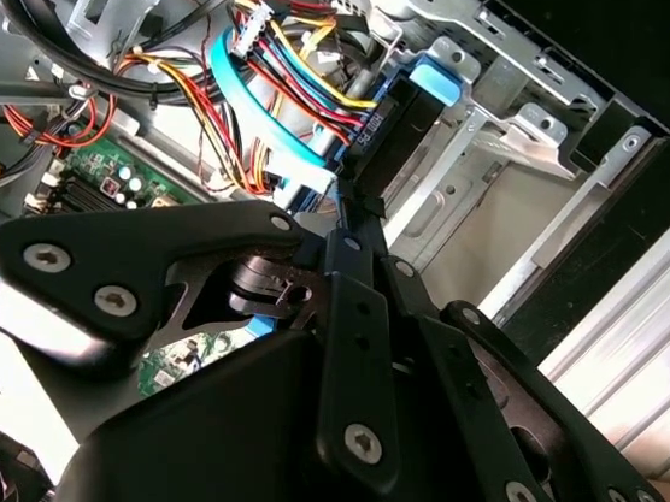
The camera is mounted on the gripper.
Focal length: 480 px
[INFO] depth of the disk at x=436, y=81: 15.0 cm
[INFO] the point at x=391, y=189 distance from viewpoint: 17.3 cm
[INFO] the point at x=192, y=9 camera range: 29.3 cm
[INFO] closer to viewer the point at x=321, y=1 vs the point at x=157, y=429: The point at x=157, y=429
